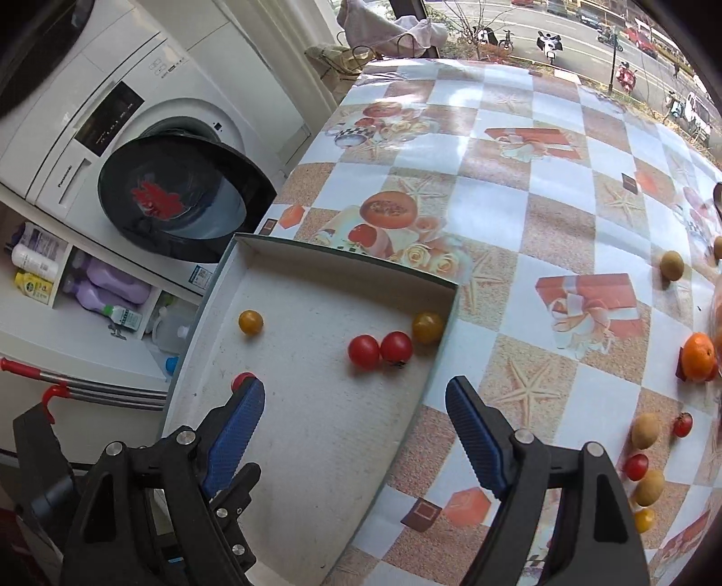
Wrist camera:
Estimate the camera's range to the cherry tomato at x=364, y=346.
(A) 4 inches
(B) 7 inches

B

